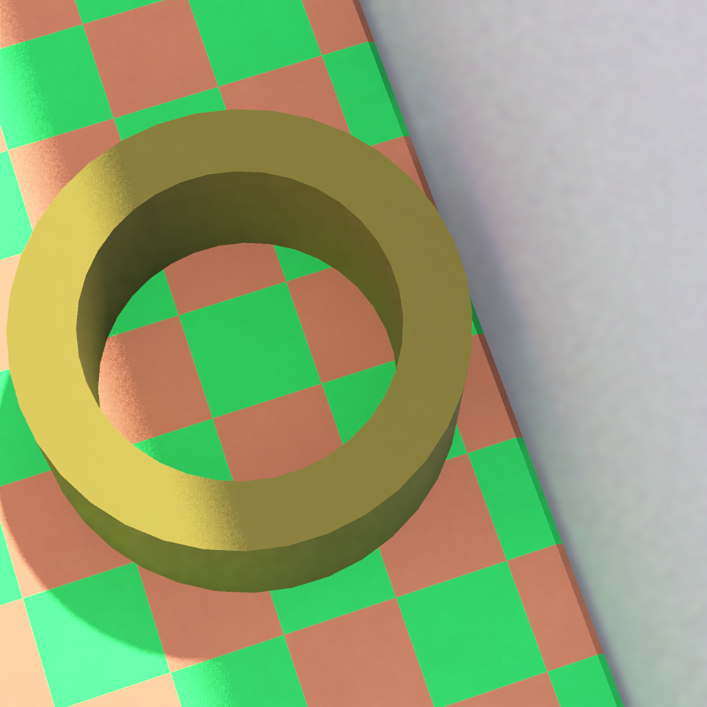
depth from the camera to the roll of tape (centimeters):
51
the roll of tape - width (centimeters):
11
